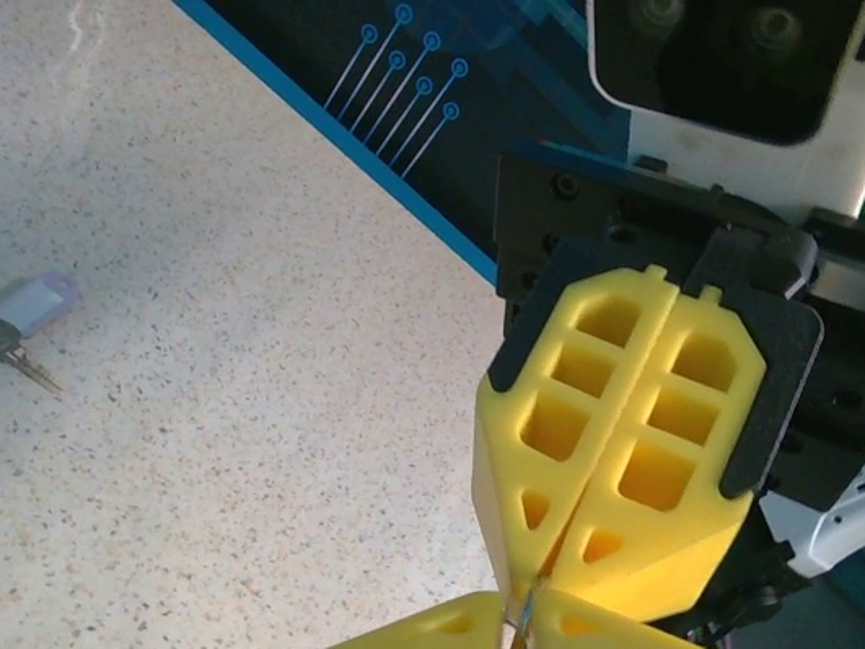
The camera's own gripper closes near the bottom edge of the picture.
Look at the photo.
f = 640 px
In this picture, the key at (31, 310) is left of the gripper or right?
Left
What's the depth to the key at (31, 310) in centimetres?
34.2 centimetres
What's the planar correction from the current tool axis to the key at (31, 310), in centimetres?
26.5 centimetres left; 4.4 centimetres down
